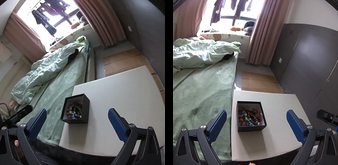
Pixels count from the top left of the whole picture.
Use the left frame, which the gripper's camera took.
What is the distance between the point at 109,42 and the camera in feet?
4.495

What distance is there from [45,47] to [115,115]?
2063mm

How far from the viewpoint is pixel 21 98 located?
98.6 cm

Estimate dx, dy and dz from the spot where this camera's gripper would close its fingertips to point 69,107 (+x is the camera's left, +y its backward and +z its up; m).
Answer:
(0.052, -0.213, -0.070)

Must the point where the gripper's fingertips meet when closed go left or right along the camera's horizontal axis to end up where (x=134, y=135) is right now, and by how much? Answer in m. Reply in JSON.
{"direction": "right", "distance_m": 0.057}

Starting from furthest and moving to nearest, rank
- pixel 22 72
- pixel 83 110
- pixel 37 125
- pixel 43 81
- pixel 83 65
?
1. pixel 22 72
2. pixel 43 81
3. pixel 83 65
4. pixel 83 110
5. pixel 37 125

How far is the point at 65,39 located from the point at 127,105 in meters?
1.794

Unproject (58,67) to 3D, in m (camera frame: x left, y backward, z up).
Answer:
(0.248, -0.766, 0.155)

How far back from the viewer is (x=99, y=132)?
229mm

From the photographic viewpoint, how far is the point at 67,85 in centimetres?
53.7

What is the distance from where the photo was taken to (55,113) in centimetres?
40.5

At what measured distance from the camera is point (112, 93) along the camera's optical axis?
310 mm

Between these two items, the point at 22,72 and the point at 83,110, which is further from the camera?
the point at 22,72

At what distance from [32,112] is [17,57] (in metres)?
2.241

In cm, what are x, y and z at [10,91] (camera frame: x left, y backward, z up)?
(180.7, -133.3, -18.1)

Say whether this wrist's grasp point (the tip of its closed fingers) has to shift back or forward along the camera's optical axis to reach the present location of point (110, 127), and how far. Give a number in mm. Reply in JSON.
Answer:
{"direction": "forward", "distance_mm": 95}

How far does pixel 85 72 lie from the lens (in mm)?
808

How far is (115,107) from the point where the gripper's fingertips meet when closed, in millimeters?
197

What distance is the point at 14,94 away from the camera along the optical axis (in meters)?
0.962

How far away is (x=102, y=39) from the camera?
1370mm

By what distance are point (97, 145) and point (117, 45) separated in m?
1.698

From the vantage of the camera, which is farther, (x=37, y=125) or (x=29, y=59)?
(x=29, y=59)

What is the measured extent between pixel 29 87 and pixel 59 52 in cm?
72.2

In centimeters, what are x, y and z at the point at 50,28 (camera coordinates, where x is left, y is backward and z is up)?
(82.4, -162.1, 148.3)

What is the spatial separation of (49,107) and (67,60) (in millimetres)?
510

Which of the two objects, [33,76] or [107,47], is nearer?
[33,76]

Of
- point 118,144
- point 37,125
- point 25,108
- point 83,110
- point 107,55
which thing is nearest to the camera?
point 37,125
